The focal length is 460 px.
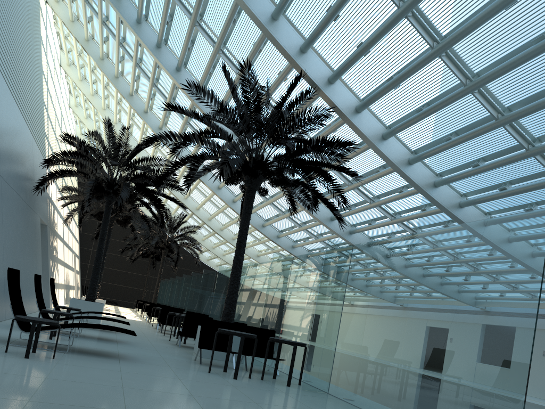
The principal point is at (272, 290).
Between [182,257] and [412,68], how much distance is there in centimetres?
3321

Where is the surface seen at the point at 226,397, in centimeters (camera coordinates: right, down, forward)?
(-59, 136, 593)

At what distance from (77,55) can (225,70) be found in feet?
57.5

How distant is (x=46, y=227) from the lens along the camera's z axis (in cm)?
1833

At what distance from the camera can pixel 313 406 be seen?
255 inches

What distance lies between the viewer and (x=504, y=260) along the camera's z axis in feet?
16.2

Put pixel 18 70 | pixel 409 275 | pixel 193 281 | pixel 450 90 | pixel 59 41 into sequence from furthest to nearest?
1. pixel 59 41
2. pixel 193 281
3. pixel 18 70
4. pixel 450 90
5. pixel 409 275

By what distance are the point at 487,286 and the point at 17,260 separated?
37.9 feet

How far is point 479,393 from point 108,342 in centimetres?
749

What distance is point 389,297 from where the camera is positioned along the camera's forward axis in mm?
6852

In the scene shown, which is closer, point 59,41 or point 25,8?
point 25,8

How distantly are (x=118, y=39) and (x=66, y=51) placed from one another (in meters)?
8.79

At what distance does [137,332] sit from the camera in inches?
563

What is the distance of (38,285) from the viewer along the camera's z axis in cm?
988

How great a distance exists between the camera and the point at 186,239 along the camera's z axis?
29618 mm

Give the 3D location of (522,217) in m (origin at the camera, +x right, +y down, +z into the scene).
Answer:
(2.61, -0.77, 4.83)

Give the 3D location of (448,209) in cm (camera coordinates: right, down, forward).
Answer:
(469, -217, 1236)

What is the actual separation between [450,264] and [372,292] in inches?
68.8

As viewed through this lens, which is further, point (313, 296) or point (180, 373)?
point (313, 296)

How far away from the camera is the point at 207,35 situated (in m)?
13.4

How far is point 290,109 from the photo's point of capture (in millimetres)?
11206

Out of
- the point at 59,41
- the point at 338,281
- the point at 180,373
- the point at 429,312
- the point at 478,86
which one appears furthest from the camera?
the point at 59,41

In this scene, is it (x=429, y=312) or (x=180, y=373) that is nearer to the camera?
(x=429, y=312)
